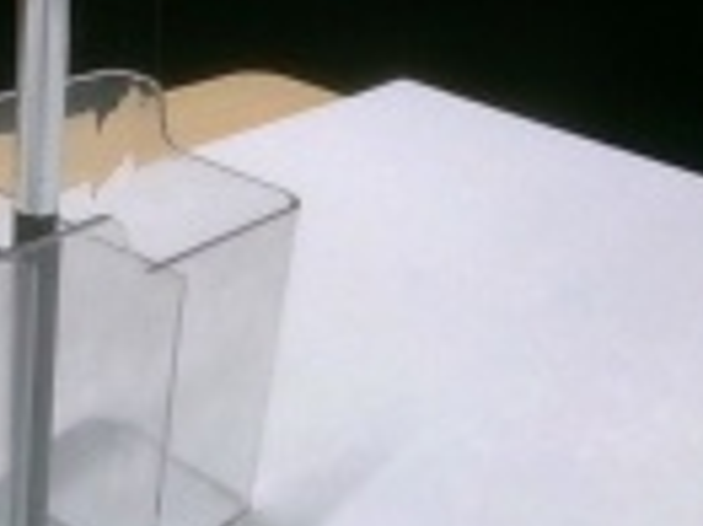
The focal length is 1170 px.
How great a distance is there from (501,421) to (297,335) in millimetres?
73

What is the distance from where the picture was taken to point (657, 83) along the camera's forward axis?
4.214ft

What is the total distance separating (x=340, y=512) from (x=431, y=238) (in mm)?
185

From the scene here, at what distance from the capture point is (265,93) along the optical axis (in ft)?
2.223

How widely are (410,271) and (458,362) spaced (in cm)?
6.4

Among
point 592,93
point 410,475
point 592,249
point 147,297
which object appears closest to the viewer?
point 147,297

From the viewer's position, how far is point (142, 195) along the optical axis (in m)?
0.282

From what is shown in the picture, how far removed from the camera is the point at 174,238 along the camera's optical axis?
27.9cm

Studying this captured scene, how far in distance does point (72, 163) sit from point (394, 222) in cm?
21.9

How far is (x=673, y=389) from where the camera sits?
0.389 metres

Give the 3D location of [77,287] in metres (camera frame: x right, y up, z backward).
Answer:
(-0.048, -0.004, -0.202)

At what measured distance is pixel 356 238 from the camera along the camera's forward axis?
0.459 meters

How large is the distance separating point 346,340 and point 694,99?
0.976 meters

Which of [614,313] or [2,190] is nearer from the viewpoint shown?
[2,190]

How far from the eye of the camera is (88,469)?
0.226 meters

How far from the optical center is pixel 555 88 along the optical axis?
1.356 m

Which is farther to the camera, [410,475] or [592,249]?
[592,249]

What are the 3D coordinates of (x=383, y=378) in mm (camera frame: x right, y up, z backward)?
(9, -36, -367)

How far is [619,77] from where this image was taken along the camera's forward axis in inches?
51.40

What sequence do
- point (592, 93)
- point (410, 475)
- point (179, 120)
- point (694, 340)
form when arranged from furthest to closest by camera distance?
point (592, 93)
point (179, 120)
point (694, 340)
point (410, 475)

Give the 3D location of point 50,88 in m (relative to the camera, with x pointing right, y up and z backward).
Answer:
(-0.048, 0.028, -0.181)

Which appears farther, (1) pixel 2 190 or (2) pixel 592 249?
(2) pixel 592 249

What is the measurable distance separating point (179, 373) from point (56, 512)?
0.038 metres
